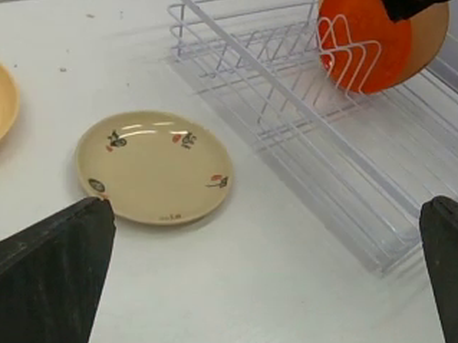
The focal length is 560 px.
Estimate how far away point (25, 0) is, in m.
0.694
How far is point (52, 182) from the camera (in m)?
0.506
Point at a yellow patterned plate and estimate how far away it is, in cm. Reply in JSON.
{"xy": [161, 170], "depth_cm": 55.6}
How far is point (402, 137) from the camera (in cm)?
72.6
